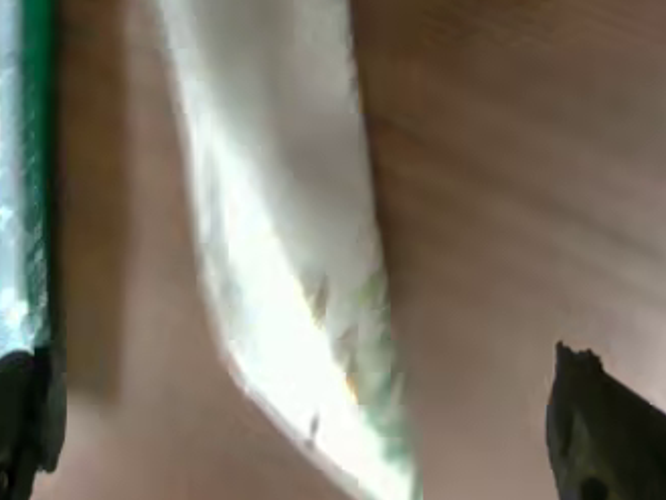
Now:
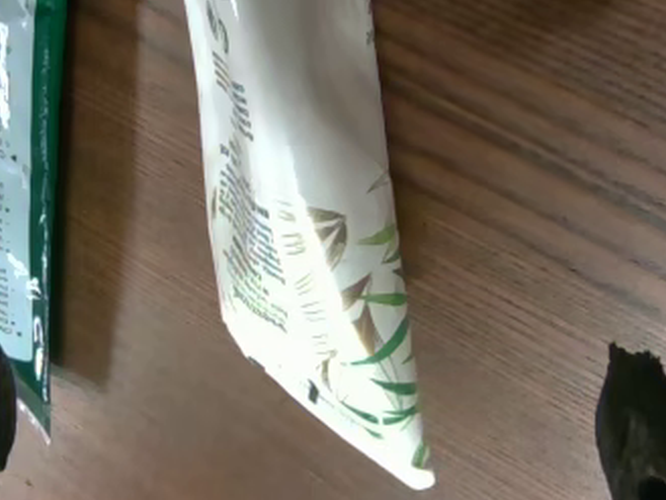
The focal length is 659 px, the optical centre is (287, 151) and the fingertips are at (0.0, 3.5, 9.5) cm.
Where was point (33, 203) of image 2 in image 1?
[27, 245]
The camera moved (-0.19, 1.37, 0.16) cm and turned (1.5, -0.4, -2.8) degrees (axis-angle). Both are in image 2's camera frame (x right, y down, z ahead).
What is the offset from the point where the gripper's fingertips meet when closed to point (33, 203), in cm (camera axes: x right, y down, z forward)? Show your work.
Match in image 1: (27, 245)
Lens distortion: small
Corrected for the turn = (27, 245) rotated by (-1.5, 0.4, 2.8) degrees = (27, 250)
Parallax in y = 250 − 203 = 47 px
Pixels from centre = 250 − 151 = 99 px
Depth = (focal length × move down − pixels from centre × move ahead) / parallax = (659 × 1.37 − 99 × 0.16) / 47 = (902.83 − 15.84) / 47 = 886.99 / 47 = 18.9 cm
Right of the camera = (x − centre x) × depth / focal length = (33 − 287) × 18.9 / 659 = -7.3 cm
Down from the camera = (y − centre y) × depth / focal length = (203 − 151) × 18.9 / 659 = 1.5 cm
From the fingertips = (right, down, depth) − fingertips = (-7.3, 1.5, 18.9) − (0.0, 3.5, 9.5) = (-7.3, -2.0, 9.4) cm
Would the fingertips close on that exact spot? no
